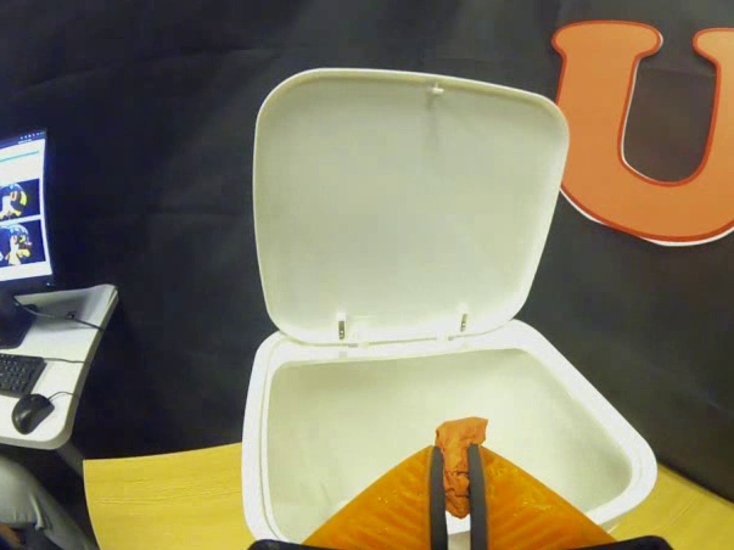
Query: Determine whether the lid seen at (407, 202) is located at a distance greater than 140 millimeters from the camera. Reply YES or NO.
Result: YES.
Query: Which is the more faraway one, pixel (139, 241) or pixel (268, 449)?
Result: Pixel (139, 241).
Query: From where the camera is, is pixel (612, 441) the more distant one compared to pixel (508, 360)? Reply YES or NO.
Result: NO.
